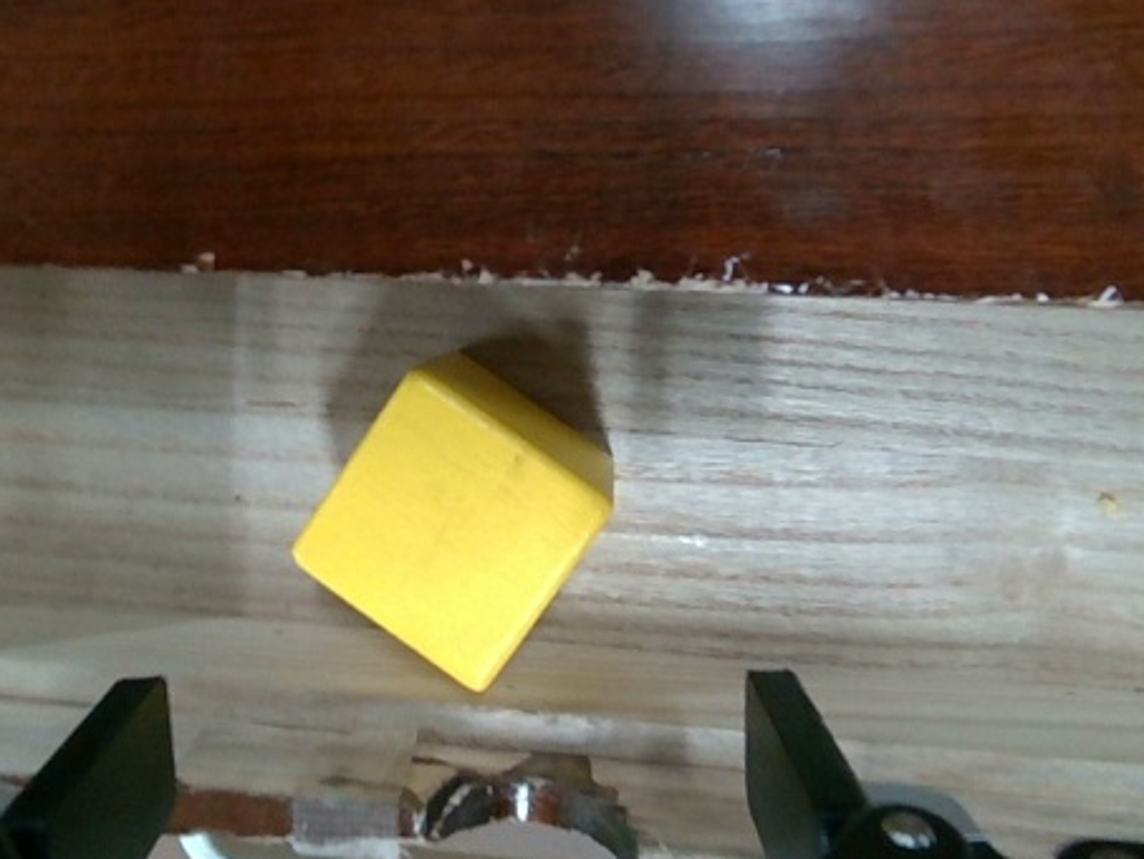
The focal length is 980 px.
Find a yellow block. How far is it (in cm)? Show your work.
Pixel: (470, 501)
Edge pixels: (360, 448), (559, 585)
Apparent span = sqrt((559 - 360)^2 + (585 - 448)^2) = 242 px
Actual span ≈ 4.9 cm
Distance = focal length * actual span / apparent span = 980 * 4.9 / 242 = 19.8 cm
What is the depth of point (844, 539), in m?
0.239
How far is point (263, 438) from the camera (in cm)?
25.2
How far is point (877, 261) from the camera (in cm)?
15.0
